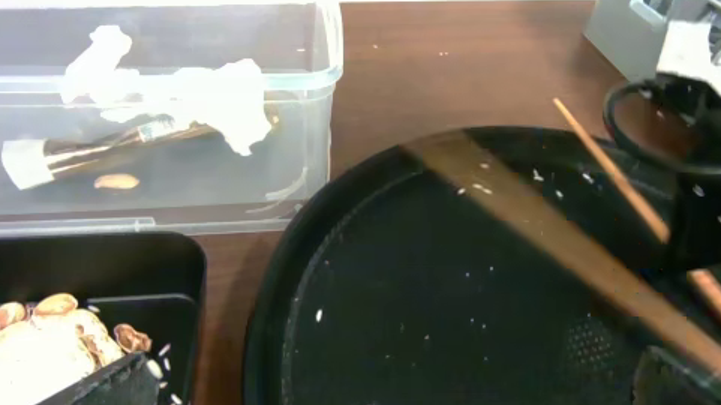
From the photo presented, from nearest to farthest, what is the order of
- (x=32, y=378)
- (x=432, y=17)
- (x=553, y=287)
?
(x=32, y=378) → (x=553, y=287) → (x=432, y=17)

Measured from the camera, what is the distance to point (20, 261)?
25.5 cm

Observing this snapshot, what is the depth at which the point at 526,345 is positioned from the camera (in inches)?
10.27

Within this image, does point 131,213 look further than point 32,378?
Yes

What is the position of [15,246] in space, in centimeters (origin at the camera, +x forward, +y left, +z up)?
(25.0, 16.8, -2.2)

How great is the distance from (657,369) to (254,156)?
0.774 ft

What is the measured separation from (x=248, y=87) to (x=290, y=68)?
0.680 ft

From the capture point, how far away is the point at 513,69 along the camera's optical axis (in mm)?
501

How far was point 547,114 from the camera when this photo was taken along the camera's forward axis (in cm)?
44.1

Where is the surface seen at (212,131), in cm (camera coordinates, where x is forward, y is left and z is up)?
(26.7, 7.9, 3.8)

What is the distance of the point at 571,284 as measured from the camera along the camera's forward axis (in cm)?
29.2

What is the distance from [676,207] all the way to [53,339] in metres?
0.352

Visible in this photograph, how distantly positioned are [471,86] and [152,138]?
31.0cm

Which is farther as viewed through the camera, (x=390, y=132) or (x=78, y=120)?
(x=390, y=132)

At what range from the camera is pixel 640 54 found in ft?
1.572

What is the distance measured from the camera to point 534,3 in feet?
2.099

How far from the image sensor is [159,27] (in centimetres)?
41.5

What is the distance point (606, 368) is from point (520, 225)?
0.107 m

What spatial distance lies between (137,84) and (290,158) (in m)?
0.086

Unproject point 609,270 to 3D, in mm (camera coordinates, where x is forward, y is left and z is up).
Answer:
(301, -161, -44)

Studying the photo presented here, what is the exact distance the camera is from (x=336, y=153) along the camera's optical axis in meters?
0.381

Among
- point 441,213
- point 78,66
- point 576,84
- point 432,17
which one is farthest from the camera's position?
point 432,17

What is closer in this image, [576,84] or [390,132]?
[390,132]
